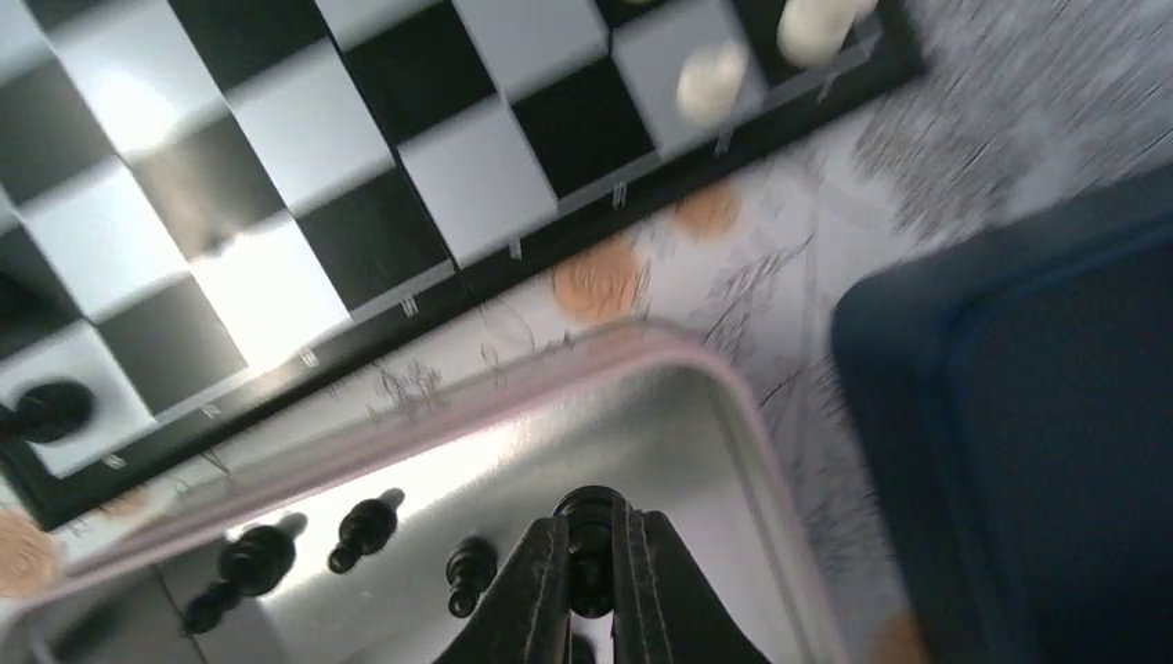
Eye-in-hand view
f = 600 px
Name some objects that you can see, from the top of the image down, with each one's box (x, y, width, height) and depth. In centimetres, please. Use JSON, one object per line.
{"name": "black and white chessboard", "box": [0, 0, 923, 527], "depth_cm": 15.8}
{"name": "white chess piece", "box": [676, 42, 72, 84], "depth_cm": 15.0}
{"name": "dark blue plastic tray", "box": [833, 167, 340, 497], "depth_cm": 18.8}
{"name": "white tray", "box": [0, 325, 848, 339], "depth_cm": 18.4}

